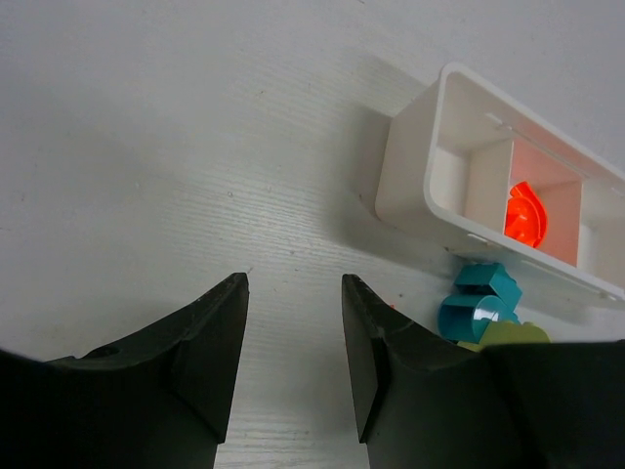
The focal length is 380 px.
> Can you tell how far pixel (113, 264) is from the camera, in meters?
Roughly 0.188m from the viewpoint.
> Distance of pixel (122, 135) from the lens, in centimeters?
Pixel (122, 135) sits about 19.6cm away.
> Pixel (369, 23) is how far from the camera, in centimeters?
That's 27.7cm.
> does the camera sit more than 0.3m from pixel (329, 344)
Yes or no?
No
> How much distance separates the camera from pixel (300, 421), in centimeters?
Looks like 22.3cm.
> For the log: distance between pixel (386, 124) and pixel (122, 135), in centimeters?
I'd say 17.3cm.
